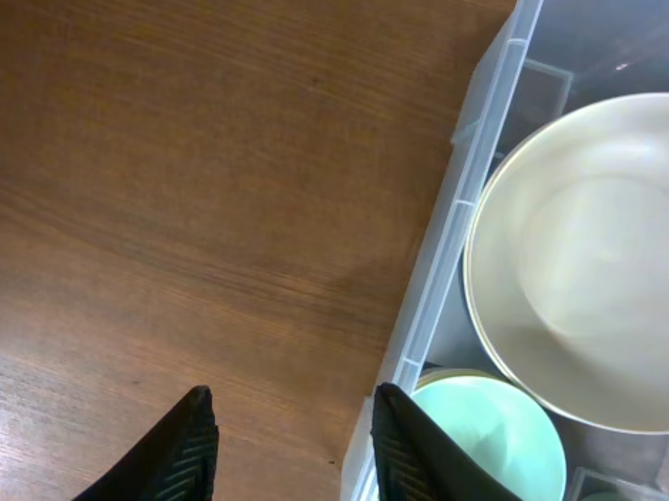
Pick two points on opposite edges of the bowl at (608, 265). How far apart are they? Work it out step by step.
Actual size ≈ 19.9 cm
Edges: (607, 100), (607, 427)
Size in the image = 427 − 100 = 327 px
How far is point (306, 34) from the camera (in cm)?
35.7
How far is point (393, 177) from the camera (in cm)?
35.6
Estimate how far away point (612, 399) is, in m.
0.30
